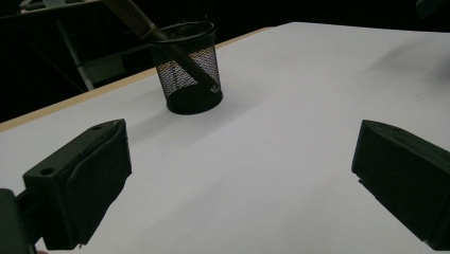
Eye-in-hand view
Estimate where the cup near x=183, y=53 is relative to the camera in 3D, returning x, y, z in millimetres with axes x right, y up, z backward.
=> (-49, 86, -267)
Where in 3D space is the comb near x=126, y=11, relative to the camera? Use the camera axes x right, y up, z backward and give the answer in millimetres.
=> (-105, 124, -244)
